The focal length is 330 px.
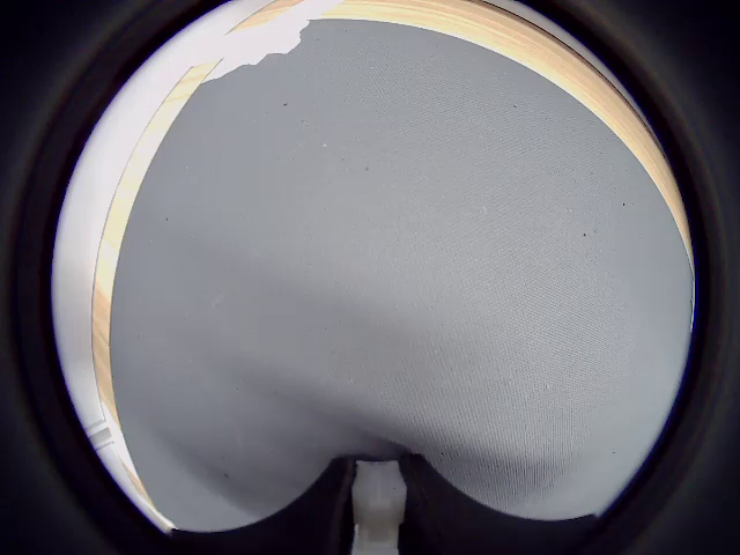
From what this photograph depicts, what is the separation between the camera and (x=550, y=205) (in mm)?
77

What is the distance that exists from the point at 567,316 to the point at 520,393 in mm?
25

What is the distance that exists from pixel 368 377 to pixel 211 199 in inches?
2.72

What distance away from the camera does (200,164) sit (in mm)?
85

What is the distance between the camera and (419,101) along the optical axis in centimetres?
8.0

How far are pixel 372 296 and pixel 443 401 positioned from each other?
0.107ft

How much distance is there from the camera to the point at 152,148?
8.9cm

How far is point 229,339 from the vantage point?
83 mm

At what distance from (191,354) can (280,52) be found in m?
0.117

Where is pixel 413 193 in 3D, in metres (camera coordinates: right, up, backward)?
(0.010, 0.023, -0.080)

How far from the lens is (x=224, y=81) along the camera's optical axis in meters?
0.086

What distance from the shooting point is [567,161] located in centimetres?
7.6

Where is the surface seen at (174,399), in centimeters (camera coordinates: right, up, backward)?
(-7.1, -4.0, -8.5)

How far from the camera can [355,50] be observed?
3.23 inches
